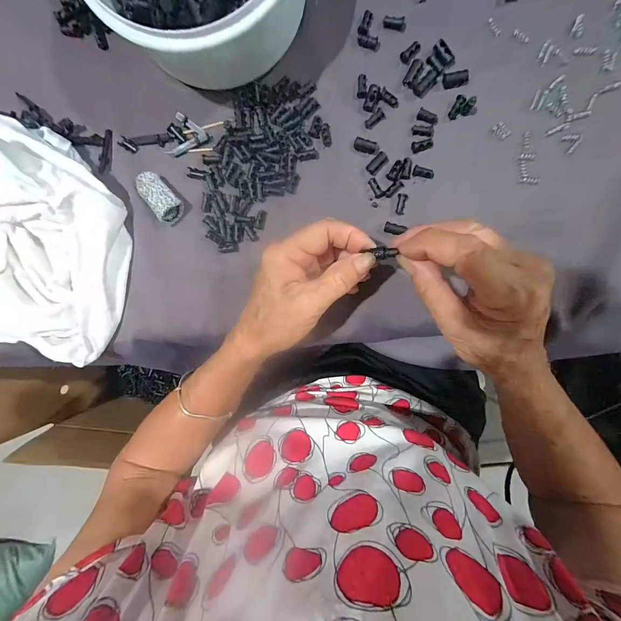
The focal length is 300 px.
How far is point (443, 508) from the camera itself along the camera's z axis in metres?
0.213

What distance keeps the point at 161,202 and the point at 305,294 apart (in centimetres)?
16.3

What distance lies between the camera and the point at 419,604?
151mm

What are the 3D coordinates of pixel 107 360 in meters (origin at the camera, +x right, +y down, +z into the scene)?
(-0.214, 0.053, 0.321)

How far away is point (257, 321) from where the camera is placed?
21.7cm

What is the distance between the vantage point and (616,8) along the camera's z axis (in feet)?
0.764

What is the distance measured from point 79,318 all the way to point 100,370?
0.581m

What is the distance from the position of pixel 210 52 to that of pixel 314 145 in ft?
0.316

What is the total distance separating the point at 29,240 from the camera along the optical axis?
0.268 m

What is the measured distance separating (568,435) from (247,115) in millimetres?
357

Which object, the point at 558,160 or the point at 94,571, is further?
the point at 558,160

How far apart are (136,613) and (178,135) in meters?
0.339

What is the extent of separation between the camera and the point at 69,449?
62.8 centimetres

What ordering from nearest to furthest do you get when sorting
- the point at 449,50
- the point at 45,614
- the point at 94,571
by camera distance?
1. the point at 45,614
2. the point at 94,571
3. the point at 449,50

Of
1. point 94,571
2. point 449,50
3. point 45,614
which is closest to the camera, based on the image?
point 45,614

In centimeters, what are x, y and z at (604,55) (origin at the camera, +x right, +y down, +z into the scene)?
(22.9, -19.9, 23.8)

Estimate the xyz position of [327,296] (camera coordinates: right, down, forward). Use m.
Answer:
(0.012, -0.009, 0.207)

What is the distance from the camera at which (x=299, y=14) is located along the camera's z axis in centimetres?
24.1

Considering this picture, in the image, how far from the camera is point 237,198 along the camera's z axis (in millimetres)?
272

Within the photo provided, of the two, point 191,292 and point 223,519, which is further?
point 191,292

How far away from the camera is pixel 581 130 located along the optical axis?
9.65 inches

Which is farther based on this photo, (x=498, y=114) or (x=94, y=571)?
(x=498, y=114)

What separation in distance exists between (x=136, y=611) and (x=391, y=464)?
0.598 ft
